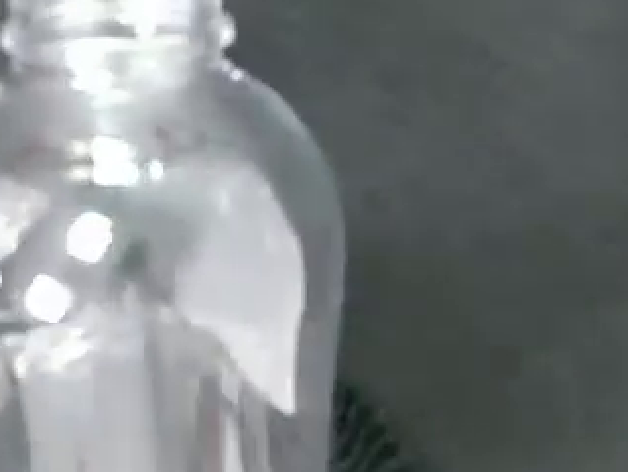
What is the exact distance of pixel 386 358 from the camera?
0.153 meters

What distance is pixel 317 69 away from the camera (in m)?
0.136

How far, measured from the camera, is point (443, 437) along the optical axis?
0.530ft

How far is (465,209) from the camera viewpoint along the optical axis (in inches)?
5.78

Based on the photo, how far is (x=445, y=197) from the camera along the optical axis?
146mm

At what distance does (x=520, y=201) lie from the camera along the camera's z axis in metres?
0.148

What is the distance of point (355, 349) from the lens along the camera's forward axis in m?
0.151

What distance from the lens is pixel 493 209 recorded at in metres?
0.148

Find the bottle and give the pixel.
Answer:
(117, 303)
